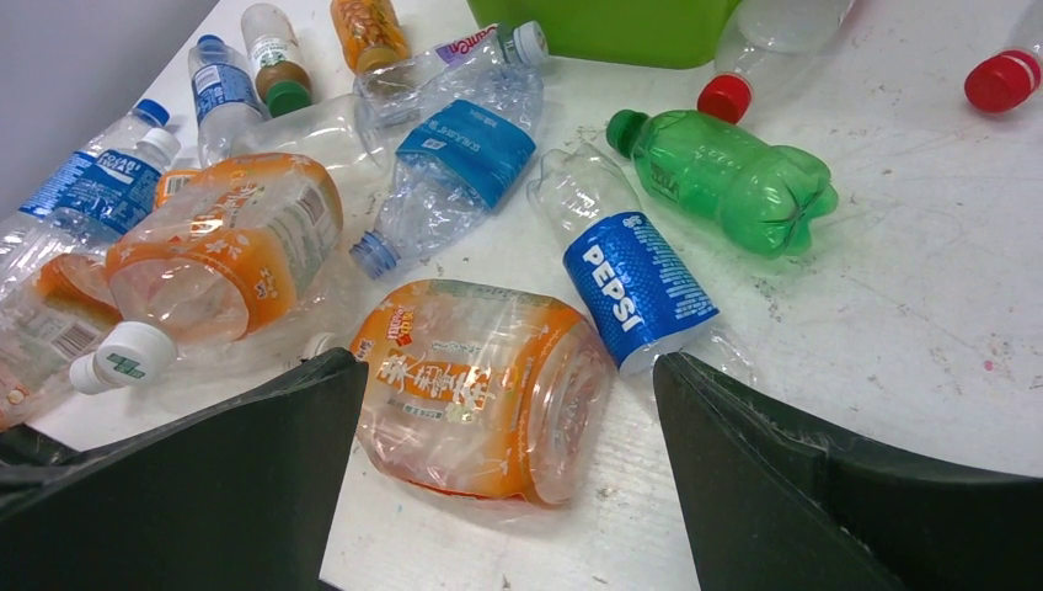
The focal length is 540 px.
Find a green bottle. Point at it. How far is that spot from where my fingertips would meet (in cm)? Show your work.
Where the fingertips would meet: pixel (506, 360), depth: about 14.9 cm
Green bottle: pixel (748, 184), depth: about 28.4 cm
Ahead = object depth - fingertip depth = 28.4 - 14.9 = 13.5 cm
Right of the fingertips: about 12.6 cm
Down from the fingertips: about -7.7 cm
Total distance = sqrt(ahead^2 + right^2 + down^2) = sqrt(13.5^2 + 12.6^2 + (-7.7)^2) = 20.0 cm
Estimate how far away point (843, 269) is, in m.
0.311
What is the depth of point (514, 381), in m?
0.271
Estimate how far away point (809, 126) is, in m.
0.364
